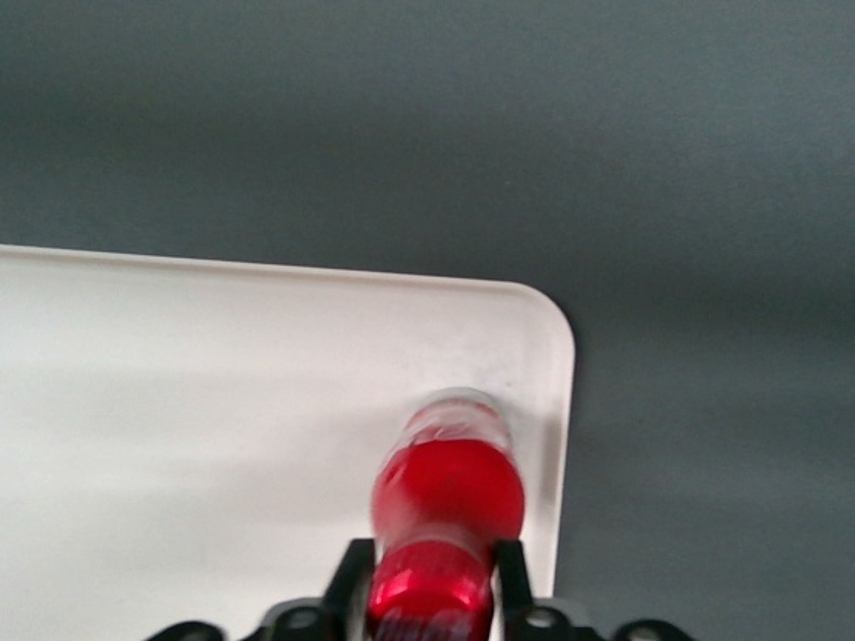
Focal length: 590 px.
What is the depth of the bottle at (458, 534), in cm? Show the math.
Physical size ~ 3.8 cm
Endpoints: (375, 532), (515, 537)
Size in pixels = sqrt((515 - 375)**2 + (537 - 532)**2) = 140 px
Distance = focal length * physical size / size in pixels = 590 * 3.8 / 140 = 16.0 cm
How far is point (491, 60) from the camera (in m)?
0.29
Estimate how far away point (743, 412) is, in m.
0.31
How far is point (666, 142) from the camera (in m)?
0.29
